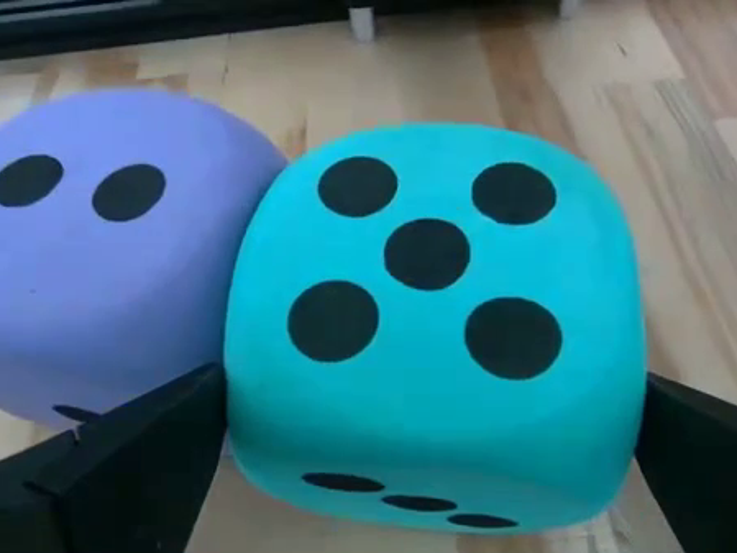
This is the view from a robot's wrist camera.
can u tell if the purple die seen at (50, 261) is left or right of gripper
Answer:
Left.
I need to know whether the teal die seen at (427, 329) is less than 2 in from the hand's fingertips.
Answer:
yes
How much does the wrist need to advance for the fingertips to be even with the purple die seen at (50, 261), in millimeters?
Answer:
12 mm forward.
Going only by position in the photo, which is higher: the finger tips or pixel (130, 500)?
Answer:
The finger tips.
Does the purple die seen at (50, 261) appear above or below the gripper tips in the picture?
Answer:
Above.
